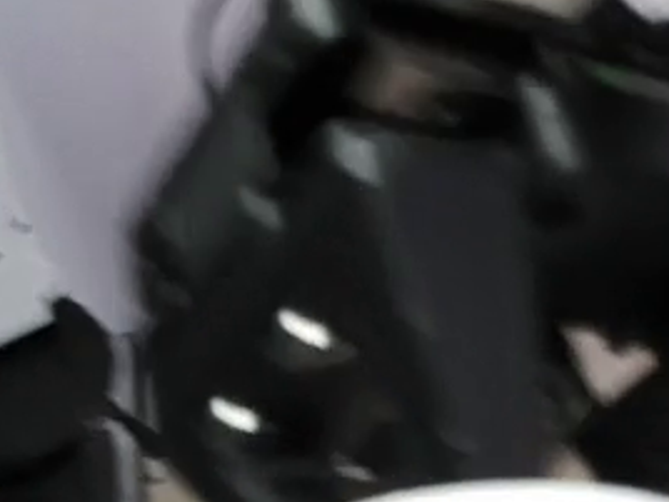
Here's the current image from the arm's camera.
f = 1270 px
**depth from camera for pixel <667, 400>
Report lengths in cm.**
20.6 centimeters

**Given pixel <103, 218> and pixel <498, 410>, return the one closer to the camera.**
Pixel <498, 410>

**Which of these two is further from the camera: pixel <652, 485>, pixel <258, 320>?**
Pixel <652, 485>

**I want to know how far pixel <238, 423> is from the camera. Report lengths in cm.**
16.5 centimeters

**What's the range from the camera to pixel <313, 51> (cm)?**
15.3 centimeters

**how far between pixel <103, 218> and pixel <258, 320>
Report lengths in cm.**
66.3 centimeters

